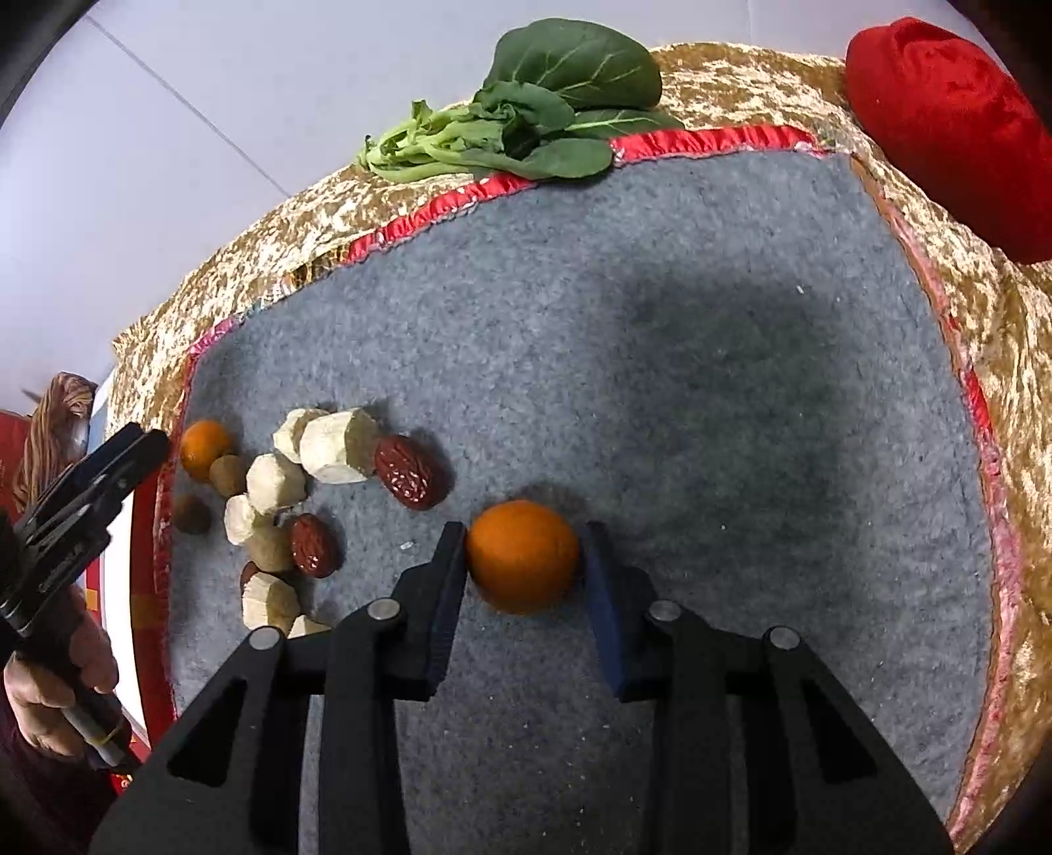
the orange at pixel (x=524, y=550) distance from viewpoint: 10.1 cm.
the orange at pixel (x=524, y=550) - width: 3.0 cm.
